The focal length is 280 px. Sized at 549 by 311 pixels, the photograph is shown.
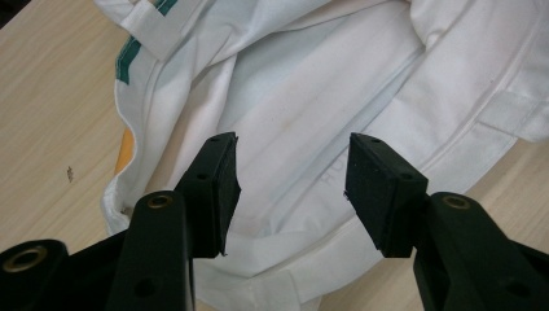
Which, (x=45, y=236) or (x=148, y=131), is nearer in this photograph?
(x=148, y=131)

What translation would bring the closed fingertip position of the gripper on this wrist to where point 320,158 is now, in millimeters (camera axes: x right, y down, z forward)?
(26, 1, 108)

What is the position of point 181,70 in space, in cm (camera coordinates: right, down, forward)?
(-6.9, -6.3, 21.0)

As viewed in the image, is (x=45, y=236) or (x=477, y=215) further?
(x=45, y=236)

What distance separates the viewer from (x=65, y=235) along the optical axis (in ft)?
0.807

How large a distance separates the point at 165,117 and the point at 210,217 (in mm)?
138

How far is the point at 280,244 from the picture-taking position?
17.9cm

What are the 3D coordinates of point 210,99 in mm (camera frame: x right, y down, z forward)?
(-51, -45, 225)

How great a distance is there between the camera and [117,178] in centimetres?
14.1

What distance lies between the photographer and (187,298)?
0.048m

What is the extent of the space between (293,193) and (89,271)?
0.500 ft

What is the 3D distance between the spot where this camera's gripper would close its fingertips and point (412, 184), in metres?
0.045

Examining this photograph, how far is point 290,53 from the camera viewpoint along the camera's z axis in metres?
0.250

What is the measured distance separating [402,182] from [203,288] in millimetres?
138

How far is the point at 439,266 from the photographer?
0.229ft

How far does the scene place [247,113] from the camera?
0.799 ft

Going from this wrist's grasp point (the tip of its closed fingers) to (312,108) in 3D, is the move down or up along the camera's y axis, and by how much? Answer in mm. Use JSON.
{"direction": "up", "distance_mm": 41}

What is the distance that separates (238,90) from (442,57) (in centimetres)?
15.9

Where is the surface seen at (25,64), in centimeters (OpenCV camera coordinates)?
(-27.5, -10.1, 30.8)

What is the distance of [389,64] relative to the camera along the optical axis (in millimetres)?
228

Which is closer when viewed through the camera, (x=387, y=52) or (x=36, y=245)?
(x=36, y=245)

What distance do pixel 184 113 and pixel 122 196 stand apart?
9.4cm

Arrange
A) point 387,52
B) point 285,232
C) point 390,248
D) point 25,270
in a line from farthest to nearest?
point 387,52, point 285,232, point 390,248, point 25,270

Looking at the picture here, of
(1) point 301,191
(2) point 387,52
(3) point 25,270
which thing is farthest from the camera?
(2) point 387,52

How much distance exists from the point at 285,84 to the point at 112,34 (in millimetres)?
202

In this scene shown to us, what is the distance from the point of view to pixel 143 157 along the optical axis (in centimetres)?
17.8

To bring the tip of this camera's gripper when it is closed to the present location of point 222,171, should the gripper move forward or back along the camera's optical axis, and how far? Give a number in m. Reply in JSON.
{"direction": "back", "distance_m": 0.024}
